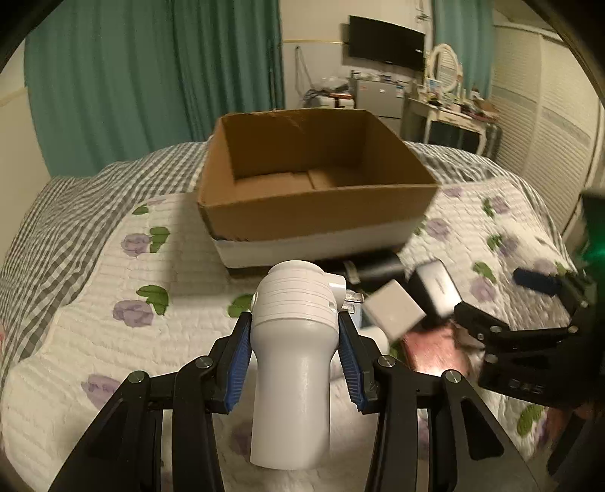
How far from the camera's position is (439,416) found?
1.98 inches

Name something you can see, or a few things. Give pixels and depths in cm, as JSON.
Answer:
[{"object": "cardboard box", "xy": [321, 212], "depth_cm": 17.9}, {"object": "white adapter", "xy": [293, 352], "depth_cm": 8.4}]

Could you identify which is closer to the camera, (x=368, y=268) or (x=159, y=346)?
(x=159, y=346)

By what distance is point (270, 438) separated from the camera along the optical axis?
63 millimetres

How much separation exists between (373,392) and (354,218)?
0.15 meters

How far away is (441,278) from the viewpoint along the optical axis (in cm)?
21.2

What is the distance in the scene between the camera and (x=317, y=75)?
5.043 feet

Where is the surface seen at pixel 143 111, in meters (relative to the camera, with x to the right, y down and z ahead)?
(-0.977, -0.960, 1.041)

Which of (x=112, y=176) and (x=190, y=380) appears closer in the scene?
(x=190, y=380)

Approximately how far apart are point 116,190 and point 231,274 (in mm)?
305

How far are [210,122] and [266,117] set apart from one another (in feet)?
6.70

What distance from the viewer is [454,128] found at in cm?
167.1

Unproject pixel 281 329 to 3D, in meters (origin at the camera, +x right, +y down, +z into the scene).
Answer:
(-0.005, 0.027, 0.088)

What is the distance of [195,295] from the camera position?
22.8 centimetres

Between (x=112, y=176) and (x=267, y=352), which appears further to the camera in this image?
(x=112, y=176)

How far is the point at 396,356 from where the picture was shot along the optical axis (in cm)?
19.7

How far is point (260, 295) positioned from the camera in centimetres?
10.6

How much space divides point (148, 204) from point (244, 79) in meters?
1.97
